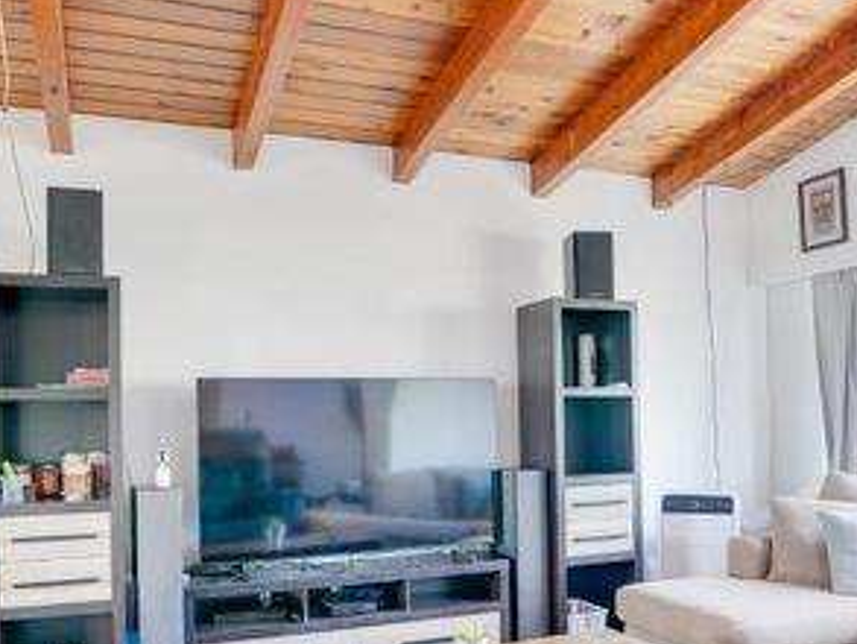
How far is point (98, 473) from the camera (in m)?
3.389
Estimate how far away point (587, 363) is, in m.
4.387
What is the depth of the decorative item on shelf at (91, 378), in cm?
332.2
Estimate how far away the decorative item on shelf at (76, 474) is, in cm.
333.2
